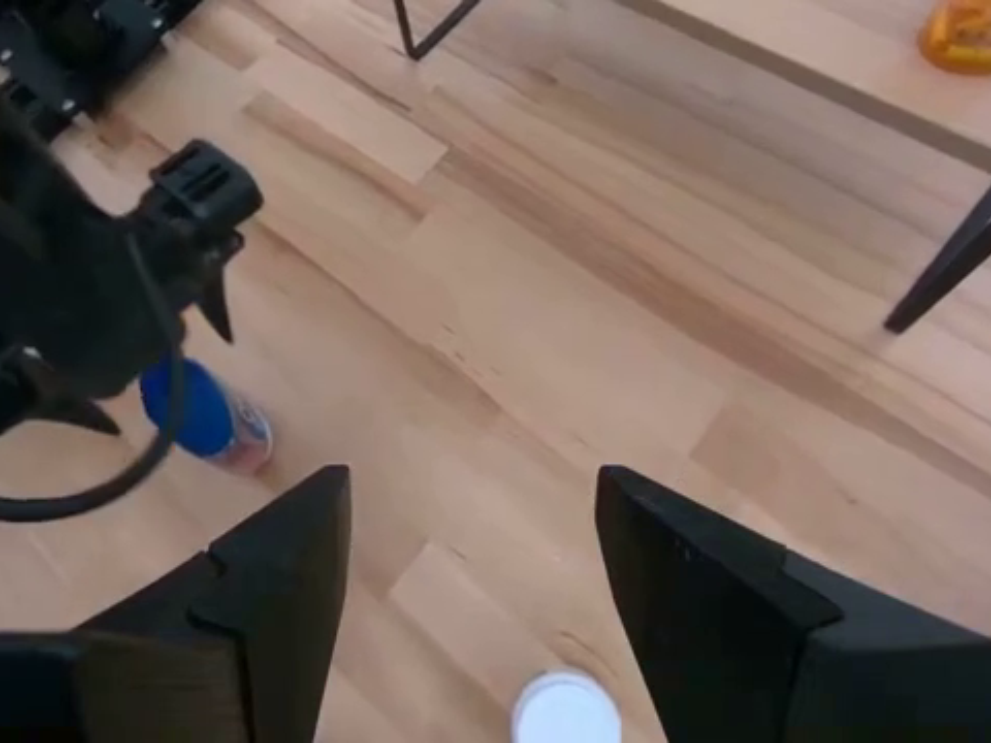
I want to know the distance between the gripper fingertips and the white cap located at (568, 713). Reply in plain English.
The straight-line distance between the gripper tips and the white cap located at (568, 713) is 21.5 centimeters.

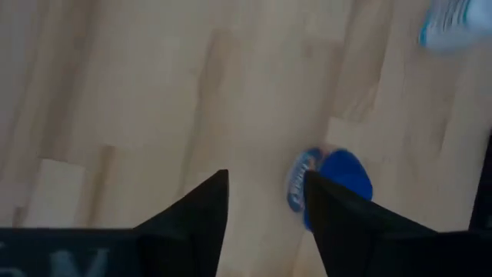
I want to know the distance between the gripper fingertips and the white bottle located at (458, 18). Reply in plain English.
The straight-line distance between the gripper tips and the white bottle located at (458, 18) is 25.7 centimeters.

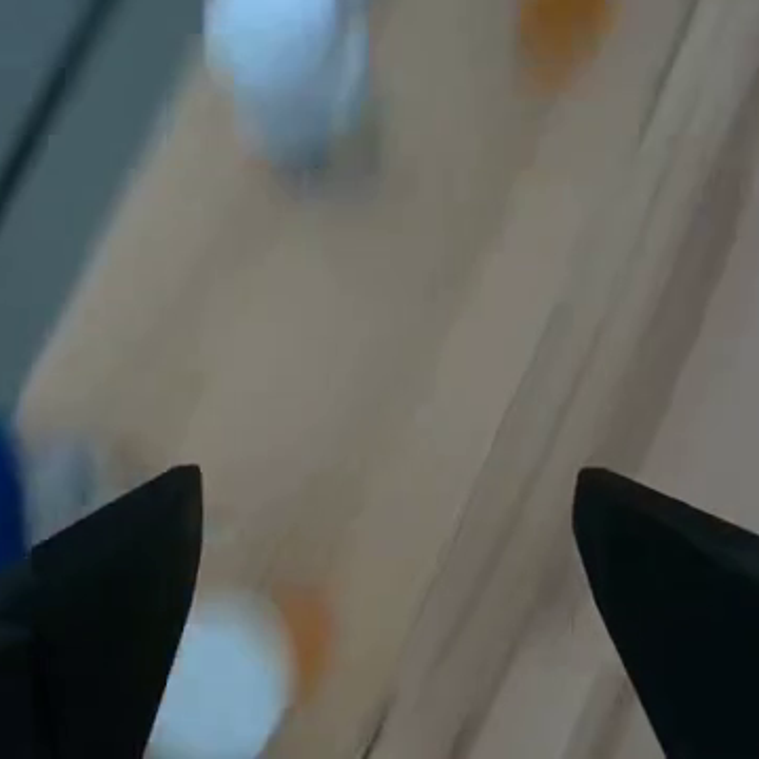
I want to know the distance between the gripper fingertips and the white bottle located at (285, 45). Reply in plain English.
The straight-line distance between the gripper tips and the white bottle located at (285, 45) is 17.1 centimeters.

